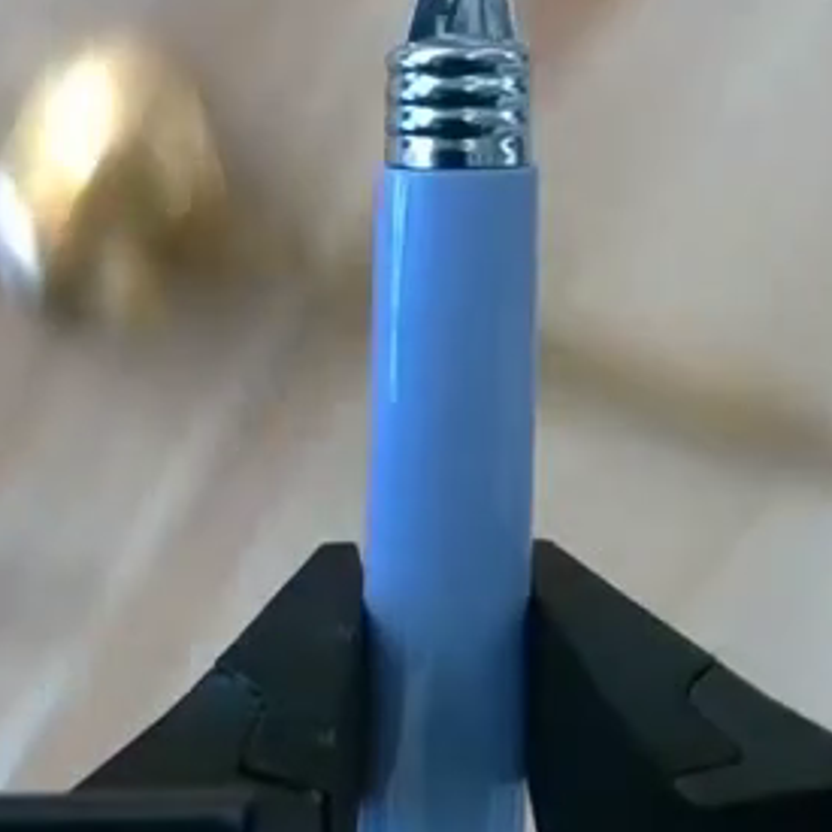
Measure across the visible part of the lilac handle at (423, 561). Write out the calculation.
True size ≈ 1.3 cm
Endpoints: (367, 560), (527, 564)
Size in pixels = sqrt((527 - 367)^2 + (564 - 560)^2) = 160 px
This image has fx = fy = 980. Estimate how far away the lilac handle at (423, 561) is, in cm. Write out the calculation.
Depth = focal length * true size / size in pixels = 980 * 1.3 / 160 = 8.0 cm
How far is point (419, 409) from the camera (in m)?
0.081
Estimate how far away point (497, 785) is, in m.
0.081
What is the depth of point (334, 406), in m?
0.156
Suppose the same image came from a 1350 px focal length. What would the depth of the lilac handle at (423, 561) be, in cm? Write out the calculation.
Depth = focal length * true size / size in pixels = 1350 * 1.3 / 160 = 11.0 cm
